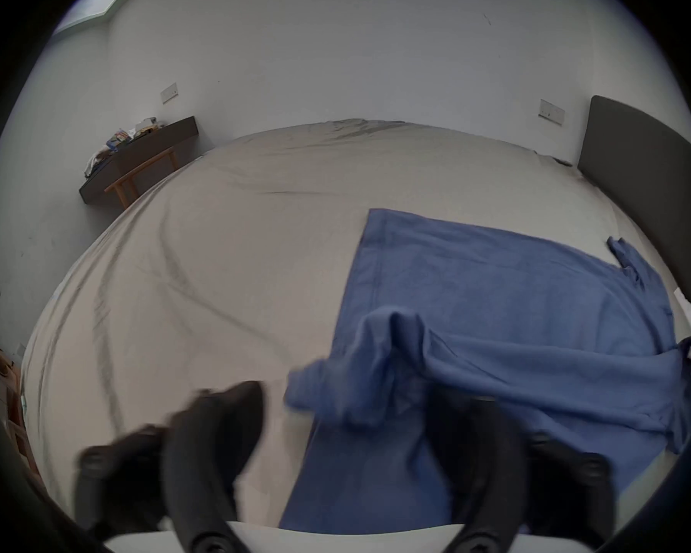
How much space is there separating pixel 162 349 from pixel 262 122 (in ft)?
4.138

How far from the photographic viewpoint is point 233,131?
39.59 inches

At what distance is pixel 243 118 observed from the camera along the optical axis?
948mm

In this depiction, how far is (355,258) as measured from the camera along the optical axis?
0.208m

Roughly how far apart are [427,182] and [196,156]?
61.58 inches

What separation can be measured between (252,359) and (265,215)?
20.4 centimetres

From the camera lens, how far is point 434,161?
42.1 centimetres

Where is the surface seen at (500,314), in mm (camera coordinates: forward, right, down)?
(154, 132, 32)

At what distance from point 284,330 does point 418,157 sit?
47.2 cm

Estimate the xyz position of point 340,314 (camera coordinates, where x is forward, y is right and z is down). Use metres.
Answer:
(0.165, -0.004, 0.029)

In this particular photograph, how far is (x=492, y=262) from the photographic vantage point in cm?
19.7

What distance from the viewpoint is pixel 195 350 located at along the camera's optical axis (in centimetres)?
14.6

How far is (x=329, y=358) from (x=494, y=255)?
0.663 ft

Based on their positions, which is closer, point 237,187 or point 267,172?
point 237,187

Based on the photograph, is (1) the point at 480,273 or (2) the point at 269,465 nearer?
(2) the point at 269,465

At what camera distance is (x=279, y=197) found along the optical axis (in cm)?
31.8

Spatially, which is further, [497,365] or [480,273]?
[480,273]

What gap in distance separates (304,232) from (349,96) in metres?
0.997

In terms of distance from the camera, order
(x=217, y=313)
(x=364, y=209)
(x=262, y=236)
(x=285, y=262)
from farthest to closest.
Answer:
(x=364, y=209), (x=262, y=236), (x=285, y=262), (x=217, y=313)

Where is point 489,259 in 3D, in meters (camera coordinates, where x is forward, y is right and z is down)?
(0.200, 0.152, -0.019)

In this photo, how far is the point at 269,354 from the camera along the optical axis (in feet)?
0.473

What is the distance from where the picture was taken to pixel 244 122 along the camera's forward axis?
0.964m

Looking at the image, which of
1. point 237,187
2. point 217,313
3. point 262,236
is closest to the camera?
point 217,313
